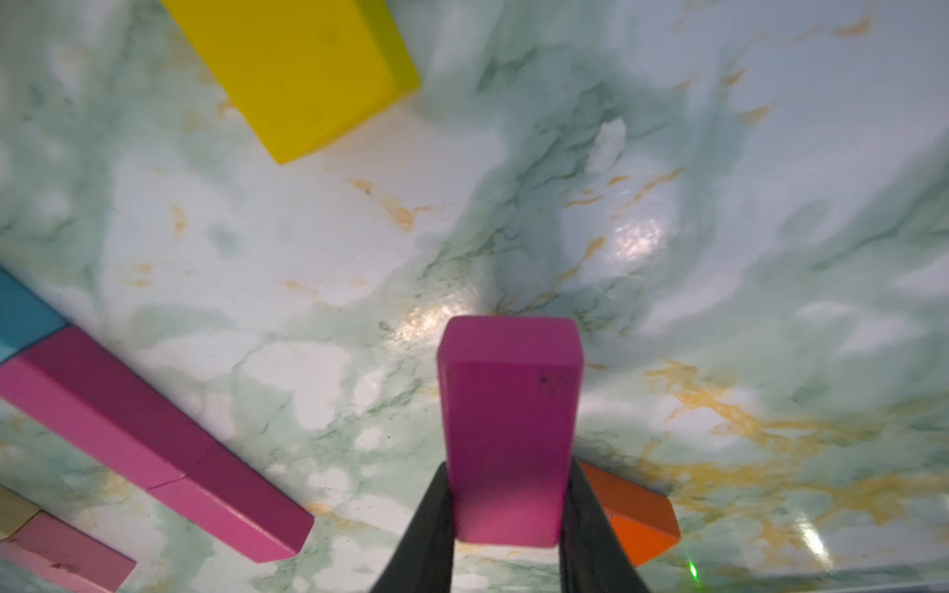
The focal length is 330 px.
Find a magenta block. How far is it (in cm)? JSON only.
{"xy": [509, 361], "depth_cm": 6.2}
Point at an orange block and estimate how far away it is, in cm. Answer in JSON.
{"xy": [640, 513], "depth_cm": 12.0}
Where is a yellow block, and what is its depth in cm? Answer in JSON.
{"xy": [311, 63], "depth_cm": 5.7}
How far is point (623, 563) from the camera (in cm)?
6.1
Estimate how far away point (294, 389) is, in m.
0.12
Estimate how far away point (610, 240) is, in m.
0.08
